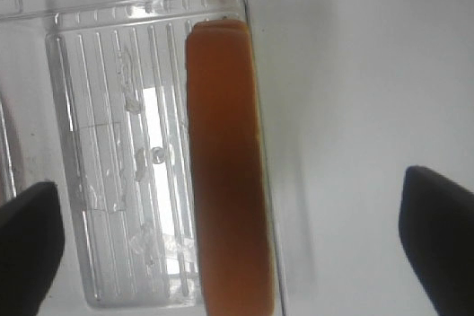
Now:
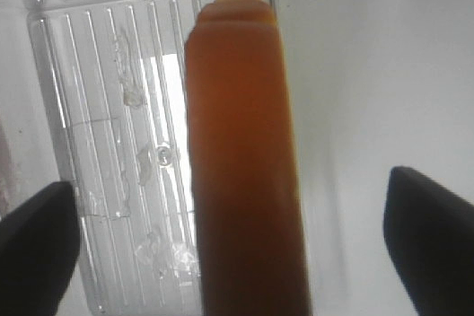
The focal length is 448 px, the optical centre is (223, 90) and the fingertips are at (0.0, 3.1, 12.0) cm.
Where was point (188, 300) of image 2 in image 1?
[175, 287]
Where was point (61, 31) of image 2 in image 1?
[74, 49]
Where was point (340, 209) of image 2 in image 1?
[308, 204]
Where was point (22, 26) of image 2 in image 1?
[41, 43]
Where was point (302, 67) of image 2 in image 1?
[274, 81]
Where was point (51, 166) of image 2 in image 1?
[59, 164]
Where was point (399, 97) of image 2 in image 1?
[357, 106]
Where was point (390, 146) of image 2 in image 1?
[350, 148]
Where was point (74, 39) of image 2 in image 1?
[85, 55]
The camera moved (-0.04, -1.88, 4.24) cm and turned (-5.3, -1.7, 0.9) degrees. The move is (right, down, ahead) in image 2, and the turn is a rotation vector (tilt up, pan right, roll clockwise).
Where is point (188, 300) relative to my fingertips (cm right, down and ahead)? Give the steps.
Match in image 1: (175, 287)
Lens distortion: small
Without the rotation = (175, 287) rotated by (5.3, 1.7, -0.9) degrees = (193, 240)
Disparity in y = 240 − 300 = -60 px
Pixels from centre = 240 − 90 = 150 px
Depth = (focal length × move down − pixels from centre × move ahead) / disparity = (448 × (-1.88) − 150 × 4.24) / (-60) = (-842.24 − 636) / (-60) = -1478.24 / (-60) = 24.6 cm
Right of the camera = (x − centre x) × depth / focal length = (188 − 223) × 24.6 / 448 = -1.9 cm
Down from the camera = (y − centre y) × depth / focal length = (300 − 90) × 24.6 / 448 = 11.5 cm
From the fingertips = (right, down, depth) − fingertips = (-1.9, 11.5, 24.6) − (0.0, 3.1, 12.0) = (-1.9, 8.4, 12.6) cm
Between the fingers? no
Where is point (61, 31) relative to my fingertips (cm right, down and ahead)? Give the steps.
Match in image 1: (74, 49)
Lens distortion: small
Without the rotation = (74, 49) rotated by (5.3, 1.7, -0.9) degrees = (86, 10)
Disparity in x = 86 − 61 = 25 px
Pixels from centre = 86 − 223 = -137 px
Depth = (focal length × move right − pixels from centre × move ahead) / disparity = (448 × (-0.04) − (-137) × 4.24) / 25 = (-17.92 − (-580.88)) / 25 = 562.96 / 25 = 22.5 cm
Right of the camera = (x − centre x) × depth / focal length = (61 − 223) × 22.5 / 448 = -8.1 cm
Down from the camera = (y − centre y) × depth / focal length = (31 − 90) × 22.5 / 448 = -3.0 cm
From the fingertips = (right, down, depth) − fingertips = (-8.1, -3.0, 22.5) − (0.0, 3.1, 12.0) = (-8.1, -6.1, 10.5) cm
Between the fingers? no
